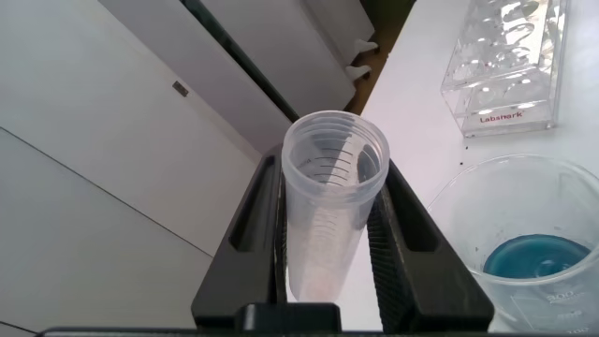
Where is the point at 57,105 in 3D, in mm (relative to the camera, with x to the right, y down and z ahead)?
(-619, -163, 783)

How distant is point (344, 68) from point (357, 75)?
11.0cm

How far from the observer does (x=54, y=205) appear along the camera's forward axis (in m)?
0.844

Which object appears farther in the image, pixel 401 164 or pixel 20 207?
pixel 20 207

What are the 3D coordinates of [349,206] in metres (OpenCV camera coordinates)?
(0.017, 0.012, 0.092)

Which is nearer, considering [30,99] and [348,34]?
[30,99]

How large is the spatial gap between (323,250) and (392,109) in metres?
0.391

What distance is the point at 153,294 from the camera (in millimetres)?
1011

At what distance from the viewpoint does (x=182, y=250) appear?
106.8cm

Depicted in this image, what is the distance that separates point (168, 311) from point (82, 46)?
85.8 centimetres

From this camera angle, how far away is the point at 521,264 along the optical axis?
22.5 cm

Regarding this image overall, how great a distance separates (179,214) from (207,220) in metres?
0.094

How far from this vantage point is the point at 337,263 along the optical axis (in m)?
0.120

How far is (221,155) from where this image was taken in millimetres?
919

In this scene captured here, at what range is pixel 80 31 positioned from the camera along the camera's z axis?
711 millimetres

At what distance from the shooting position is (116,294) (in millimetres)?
944

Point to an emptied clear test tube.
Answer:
(328, 201)

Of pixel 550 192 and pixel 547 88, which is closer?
pixel 550 192
